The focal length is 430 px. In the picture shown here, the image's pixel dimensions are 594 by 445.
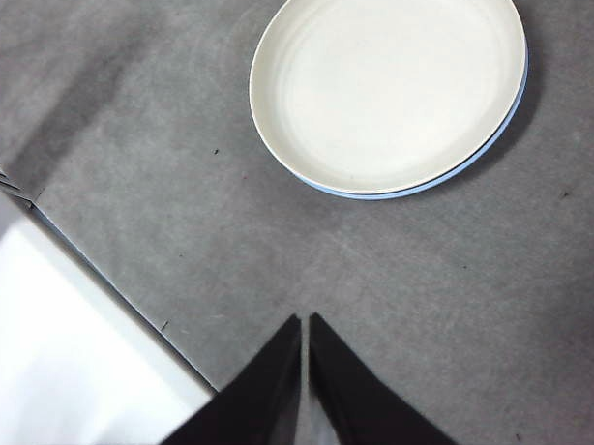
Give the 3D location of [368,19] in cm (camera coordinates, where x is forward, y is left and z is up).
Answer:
(36.9, -6.0, 17.1)

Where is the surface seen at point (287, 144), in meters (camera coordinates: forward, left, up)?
(0.354, 0.007, 0.063)

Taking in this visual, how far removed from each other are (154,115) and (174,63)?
0.194 feet

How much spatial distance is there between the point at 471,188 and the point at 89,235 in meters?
0.34

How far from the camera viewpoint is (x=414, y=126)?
328 mm

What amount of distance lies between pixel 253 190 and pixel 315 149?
0.211ft

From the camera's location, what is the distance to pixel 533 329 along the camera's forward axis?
26.9 centimetres

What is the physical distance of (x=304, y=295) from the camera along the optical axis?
33.0cm

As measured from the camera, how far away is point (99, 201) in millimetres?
432

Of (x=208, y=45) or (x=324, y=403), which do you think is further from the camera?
(x=208, y=45)

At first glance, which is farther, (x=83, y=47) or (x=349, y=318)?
(x=83, y=47)

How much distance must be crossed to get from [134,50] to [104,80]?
1.82 inches

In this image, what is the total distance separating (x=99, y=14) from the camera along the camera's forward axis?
1.687ft

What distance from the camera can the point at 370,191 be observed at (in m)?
0.31

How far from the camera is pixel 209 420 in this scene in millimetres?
73

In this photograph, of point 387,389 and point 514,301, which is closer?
point 387,389

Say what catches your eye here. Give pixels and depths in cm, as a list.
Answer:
- white plate (388, 89): 34.6 cm

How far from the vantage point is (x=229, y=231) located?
1.212 ft
